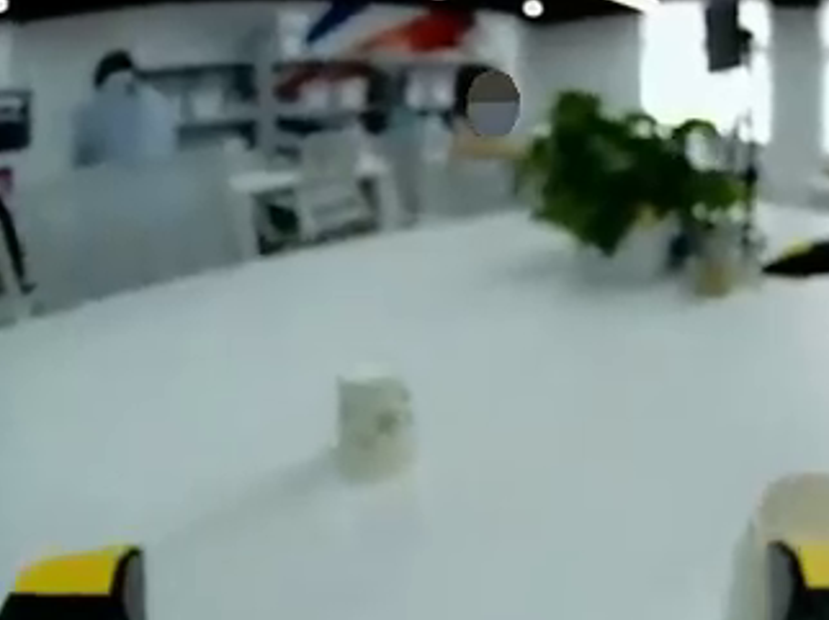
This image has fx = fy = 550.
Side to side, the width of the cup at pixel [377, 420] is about 5.4 cm.
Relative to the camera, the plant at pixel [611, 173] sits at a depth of 73.5 cm.
